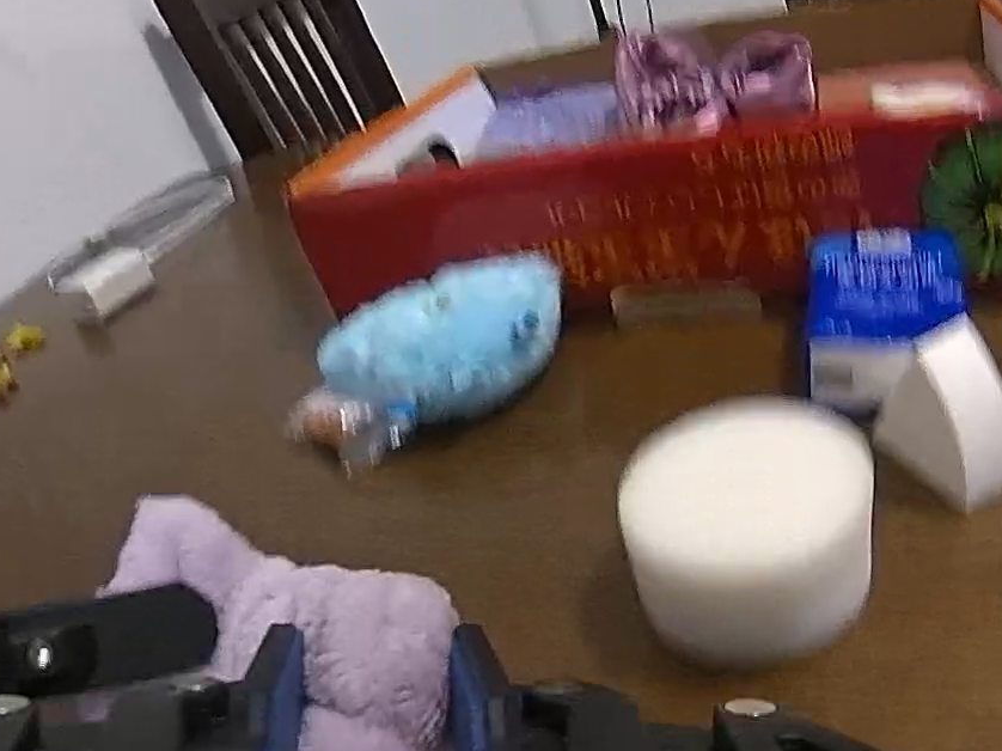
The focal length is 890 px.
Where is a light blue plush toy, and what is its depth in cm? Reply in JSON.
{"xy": [454, 343], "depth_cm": 29.1}
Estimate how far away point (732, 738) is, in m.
0.08
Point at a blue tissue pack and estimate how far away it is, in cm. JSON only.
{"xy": [886, 289], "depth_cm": 23.5}
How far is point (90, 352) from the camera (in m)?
0.54
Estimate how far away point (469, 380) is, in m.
0.29
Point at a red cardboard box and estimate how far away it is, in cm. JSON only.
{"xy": [727, 208], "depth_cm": 28.7}
